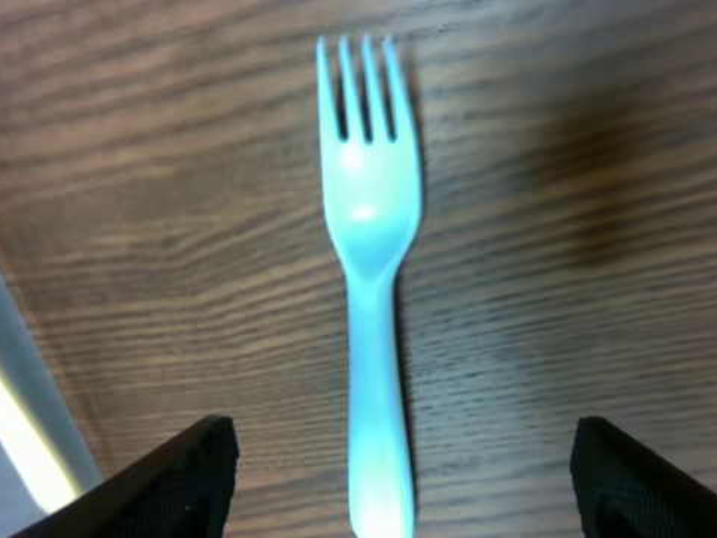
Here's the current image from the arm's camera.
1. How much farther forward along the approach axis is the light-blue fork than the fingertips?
I'd say 5 cm.
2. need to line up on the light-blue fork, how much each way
1 cm left and 5 cm up.
